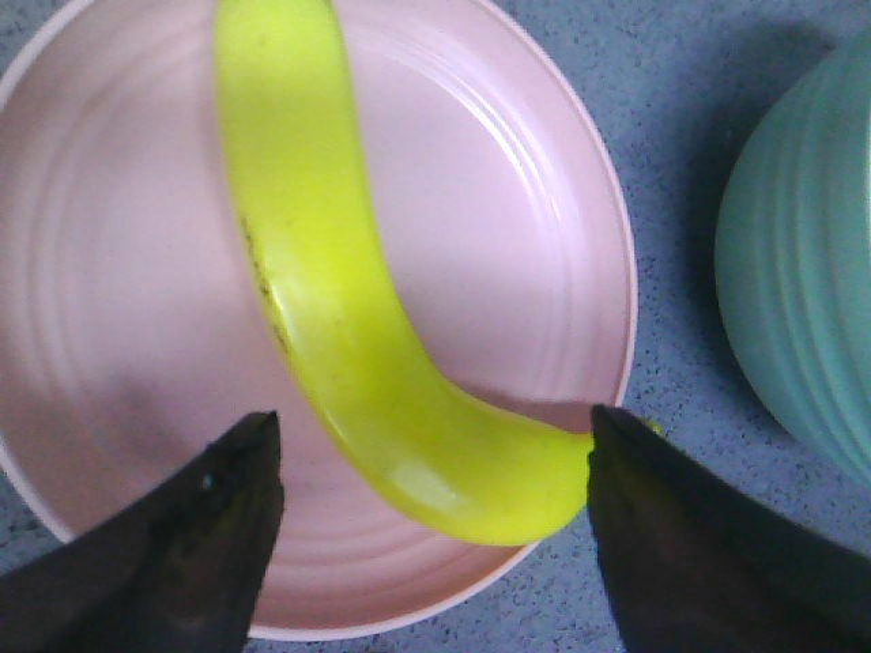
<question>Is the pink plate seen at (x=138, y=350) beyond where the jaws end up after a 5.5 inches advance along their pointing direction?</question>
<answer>No.</answer>
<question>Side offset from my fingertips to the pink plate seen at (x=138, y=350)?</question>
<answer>Probably 3 inches left.</answer>
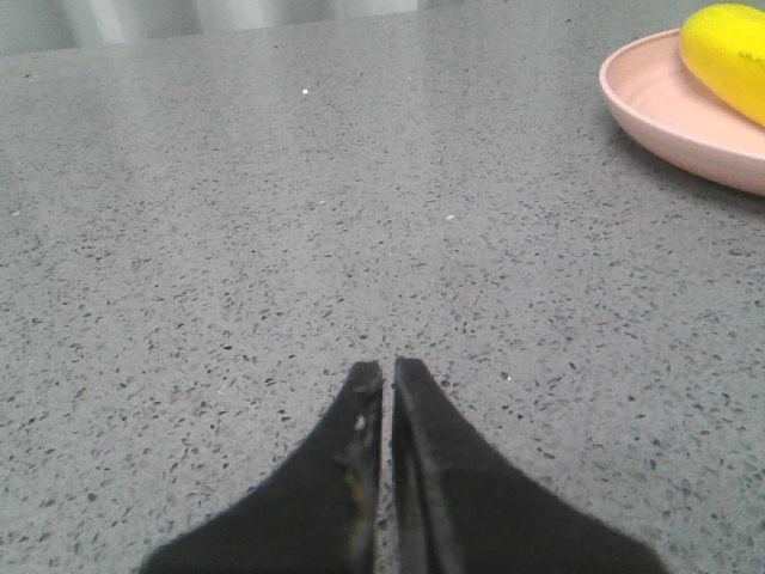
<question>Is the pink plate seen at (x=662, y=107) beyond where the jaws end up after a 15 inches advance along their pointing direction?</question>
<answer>No.</answer>
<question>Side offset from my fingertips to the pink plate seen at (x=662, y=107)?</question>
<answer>Probably 6 inches right.</answer>
